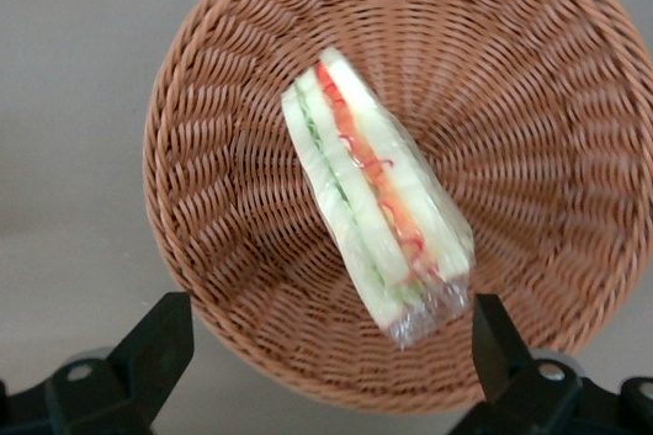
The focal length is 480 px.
Question: So in this frame, is the gripper off to the left or the right of the sandwich @ (x=375, y=199)?
Answer: Left.

Question: Is the basket @ (x=553, y=91) too far for the gripper's fingertips, given they can travel 8.1 cm at most?
Answer: Yes.

Question: Using the sandwich @ (x=375, y=199) as the origin, is the basket @ (x=553, y=91) up or down along the image's vertical axis?
Answer: Up.

